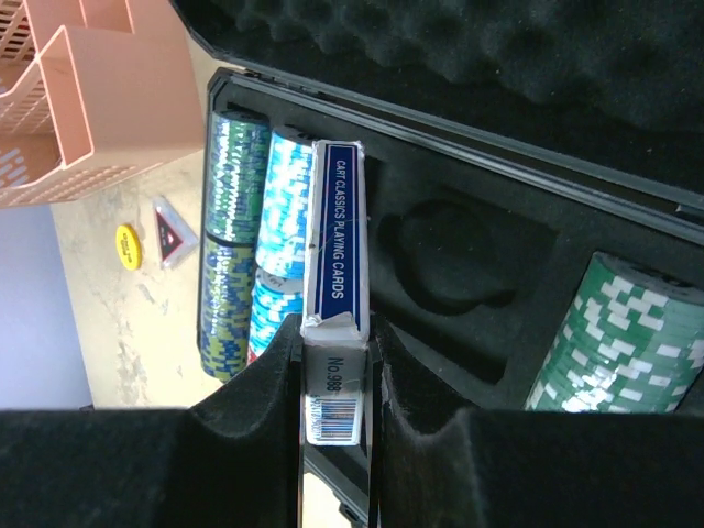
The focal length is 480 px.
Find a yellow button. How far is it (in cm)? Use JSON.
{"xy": [128, 239], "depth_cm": 51.6}
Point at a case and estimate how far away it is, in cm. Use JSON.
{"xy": [578, 127], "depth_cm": 14.8}
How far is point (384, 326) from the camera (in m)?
0.127
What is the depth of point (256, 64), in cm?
23.2
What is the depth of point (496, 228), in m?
0.185
